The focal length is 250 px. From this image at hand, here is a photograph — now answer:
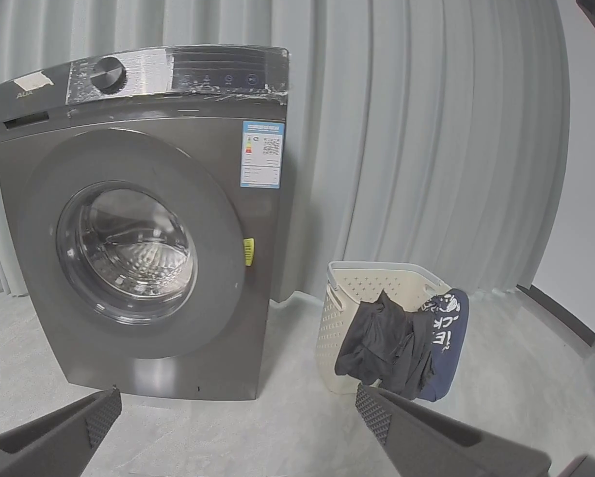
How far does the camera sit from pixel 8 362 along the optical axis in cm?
43.8

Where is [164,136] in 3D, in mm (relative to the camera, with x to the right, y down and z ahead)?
(-207, -171, 358)

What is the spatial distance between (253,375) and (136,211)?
0.48 meters

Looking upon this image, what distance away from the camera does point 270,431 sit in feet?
1.83

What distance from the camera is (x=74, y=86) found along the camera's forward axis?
282 mm

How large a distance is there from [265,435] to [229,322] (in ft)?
1.13

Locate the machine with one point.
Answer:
[148,223]

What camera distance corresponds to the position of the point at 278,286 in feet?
3.64

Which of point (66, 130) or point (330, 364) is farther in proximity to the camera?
point (330, 364)

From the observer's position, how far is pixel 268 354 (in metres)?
0.84

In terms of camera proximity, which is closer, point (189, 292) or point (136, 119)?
point (136, 119)

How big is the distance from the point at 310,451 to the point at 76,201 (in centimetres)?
78.7

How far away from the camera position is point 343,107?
3.142 feet

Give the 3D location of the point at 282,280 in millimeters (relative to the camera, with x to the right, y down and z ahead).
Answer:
(-60, 181, 1087)

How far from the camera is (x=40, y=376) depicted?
463mm

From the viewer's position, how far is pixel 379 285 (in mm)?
884

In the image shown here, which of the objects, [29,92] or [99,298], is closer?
[29,92]

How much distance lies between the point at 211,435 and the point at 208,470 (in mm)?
95
